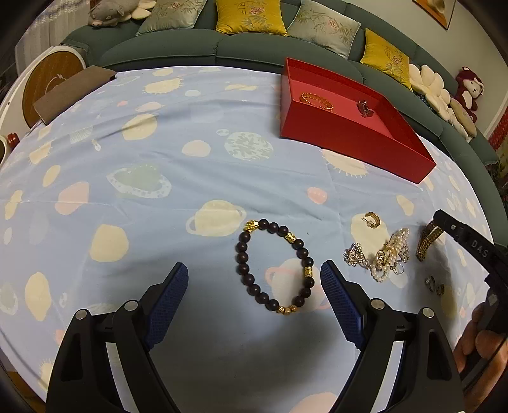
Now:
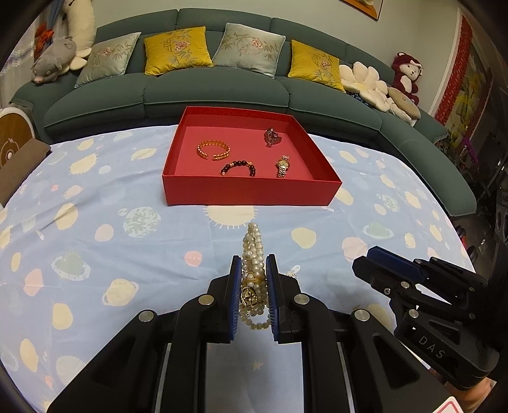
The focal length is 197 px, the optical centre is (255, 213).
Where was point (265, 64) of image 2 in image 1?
[339, 45]
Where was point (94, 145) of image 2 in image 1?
[175, 73]
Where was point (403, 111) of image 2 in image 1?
[461, 126]
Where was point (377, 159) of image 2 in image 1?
[445, 160]
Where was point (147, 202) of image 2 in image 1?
[253, 130]
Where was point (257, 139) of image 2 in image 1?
[351, 107]
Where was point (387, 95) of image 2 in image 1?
[449, 106]
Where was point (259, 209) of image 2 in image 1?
[368, 166]
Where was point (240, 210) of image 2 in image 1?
[353, 162]
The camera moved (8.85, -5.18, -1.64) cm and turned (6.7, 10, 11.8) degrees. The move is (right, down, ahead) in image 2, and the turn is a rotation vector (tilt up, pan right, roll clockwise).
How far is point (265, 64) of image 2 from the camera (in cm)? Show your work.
In image 1: (339, 45)
Lens distortion: too large to triangulate
Estimated depth ≈ 97.9 cm
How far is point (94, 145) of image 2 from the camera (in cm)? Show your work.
In image 1: (175, 73)
Lens distortion: too large to triangulate
Estimated depth ≈ 30.0 cm
